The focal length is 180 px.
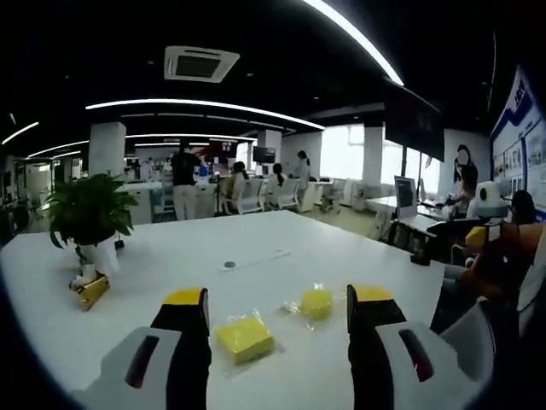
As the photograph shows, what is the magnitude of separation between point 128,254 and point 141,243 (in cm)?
10.8

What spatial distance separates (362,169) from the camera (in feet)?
16.486

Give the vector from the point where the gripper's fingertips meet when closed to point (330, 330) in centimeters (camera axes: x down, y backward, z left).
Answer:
(22.5, -19.1, -12.2)

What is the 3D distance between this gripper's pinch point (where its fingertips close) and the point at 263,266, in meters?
0.493

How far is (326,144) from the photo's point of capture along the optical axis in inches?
235.38

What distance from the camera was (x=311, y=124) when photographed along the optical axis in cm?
539.1

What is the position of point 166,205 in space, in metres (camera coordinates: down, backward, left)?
(0.011, -2.750, 1.918)

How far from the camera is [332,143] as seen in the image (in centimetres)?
578.8

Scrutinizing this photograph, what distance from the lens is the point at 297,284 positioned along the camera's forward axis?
1.631ft

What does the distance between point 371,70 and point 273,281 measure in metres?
3.359

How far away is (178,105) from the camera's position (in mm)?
3868

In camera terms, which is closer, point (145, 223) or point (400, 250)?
point (400, 250)

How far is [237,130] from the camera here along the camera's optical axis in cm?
645.4

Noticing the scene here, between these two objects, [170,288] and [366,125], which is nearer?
[170,288]

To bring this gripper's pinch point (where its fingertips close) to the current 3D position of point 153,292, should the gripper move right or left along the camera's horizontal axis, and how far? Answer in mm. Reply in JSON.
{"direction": "left", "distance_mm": 338}

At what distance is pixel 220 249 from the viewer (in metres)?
0.692

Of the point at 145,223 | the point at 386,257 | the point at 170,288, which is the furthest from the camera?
the point at 145,223

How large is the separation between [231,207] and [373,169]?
13.811 ft

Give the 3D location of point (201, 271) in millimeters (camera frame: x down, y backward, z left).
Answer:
(215, -523, 242)

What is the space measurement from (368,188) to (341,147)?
1697 millimetres

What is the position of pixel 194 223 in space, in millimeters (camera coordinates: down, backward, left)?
(108, -977, 482)

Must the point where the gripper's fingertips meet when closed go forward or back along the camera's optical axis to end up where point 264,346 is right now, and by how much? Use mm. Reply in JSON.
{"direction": "forward", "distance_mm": 131}

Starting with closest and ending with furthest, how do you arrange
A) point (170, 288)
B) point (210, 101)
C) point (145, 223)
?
point (170, 288) → point (145, 223) → point (210, 101)

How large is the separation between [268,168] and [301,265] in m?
3.739

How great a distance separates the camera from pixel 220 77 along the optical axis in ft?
7.125

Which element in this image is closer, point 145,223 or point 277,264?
point 277,264

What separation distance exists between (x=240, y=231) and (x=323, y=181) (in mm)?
4821
